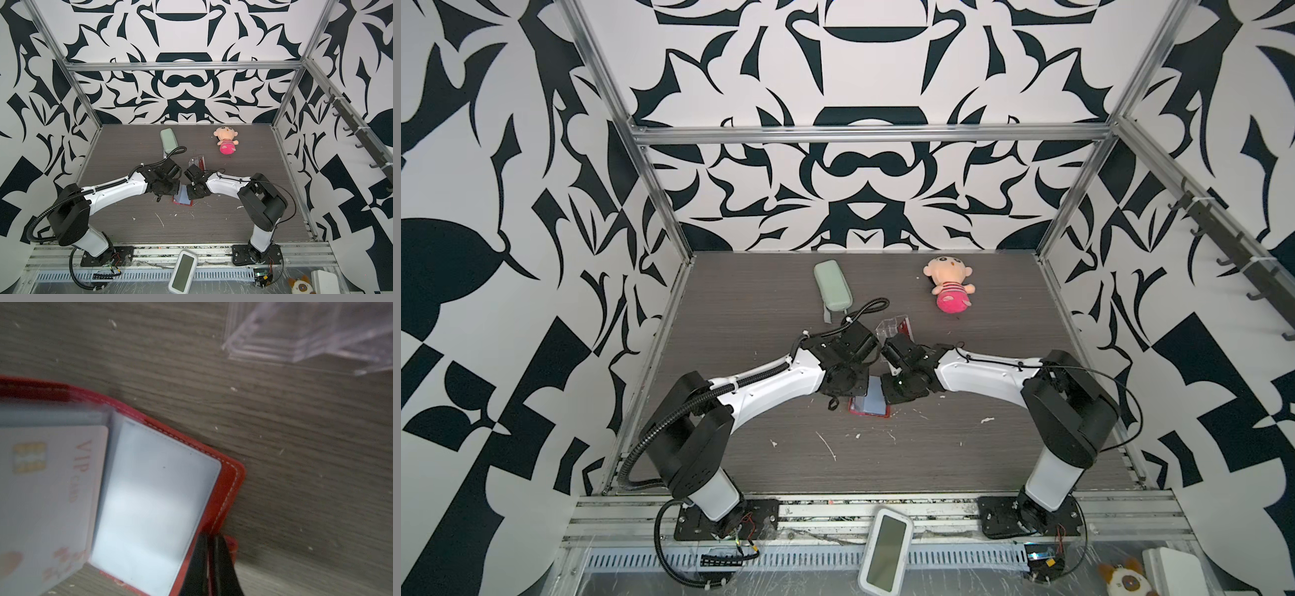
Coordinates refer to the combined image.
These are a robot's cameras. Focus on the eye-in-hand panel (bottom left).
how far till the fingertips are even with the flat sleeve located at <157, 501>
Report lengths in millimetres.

12 mm.

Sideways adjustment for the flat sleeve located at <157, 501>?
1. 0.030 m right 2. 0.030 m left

2

